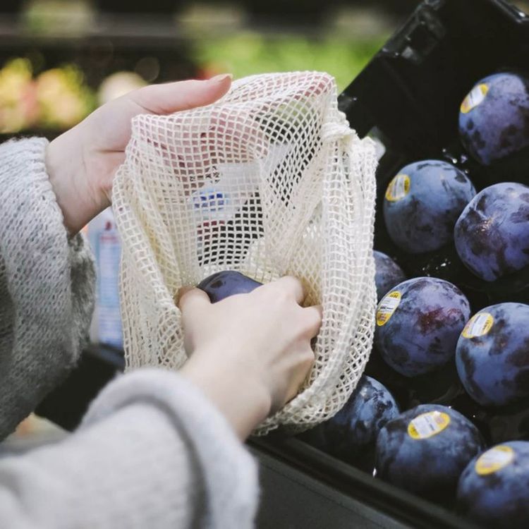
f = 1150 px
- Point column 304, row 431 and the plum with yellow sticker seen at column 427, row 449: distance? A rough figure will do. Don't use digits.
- Nine centimetres
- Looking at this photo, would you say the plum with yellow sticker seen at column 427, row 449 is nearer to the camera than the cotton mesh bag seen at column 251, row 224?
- Yes
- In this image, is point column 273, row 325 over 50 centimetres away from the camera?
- Yes
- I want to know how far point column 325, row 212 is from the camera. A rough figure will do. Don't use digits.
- Seventy-three centimetres
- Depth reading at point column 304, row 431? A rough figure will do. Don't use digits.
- Seventy-one centimetres
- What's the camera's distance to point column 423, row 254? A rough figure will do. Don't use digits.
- Eighty centimetres
